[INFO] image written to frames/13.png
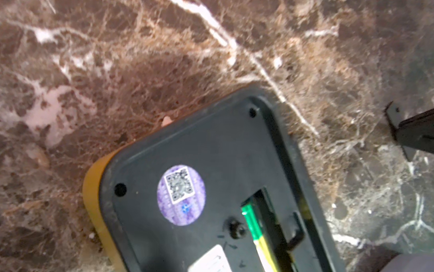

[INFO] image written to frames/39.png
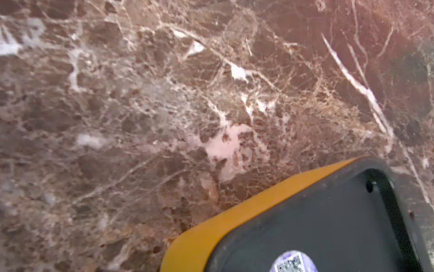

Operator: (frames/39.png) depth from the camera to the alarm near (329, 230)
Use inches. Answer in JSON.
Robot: {"answer_in": 4}
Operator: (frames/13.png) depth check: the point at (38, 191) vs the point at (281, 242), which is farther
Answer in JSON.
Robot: {"answer": "point at (281, 242)"}
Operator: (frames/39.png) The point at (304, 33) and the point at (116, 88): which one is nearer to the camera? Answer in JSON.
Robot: {"answer": "point at (116, 88)"}
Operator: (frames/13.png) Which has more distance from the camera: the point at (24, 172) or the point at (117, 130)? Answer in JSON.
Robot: {"answer": "point at (117, 130)"}
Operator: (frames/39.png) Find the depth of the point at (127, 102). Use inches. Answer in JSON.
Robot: {"answer_in": 5}
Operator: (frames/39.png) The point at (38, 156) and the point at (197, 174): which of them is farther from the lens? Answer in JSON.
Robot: {"answer": "point at (197, 174)"}
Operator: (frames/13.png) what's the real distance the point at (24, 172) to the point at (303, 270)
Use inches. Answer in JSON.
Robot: {"answer_in": 6}
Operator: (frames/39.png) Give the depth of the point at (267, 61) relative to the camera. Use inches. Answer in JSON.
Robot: {"answer_in": 6}
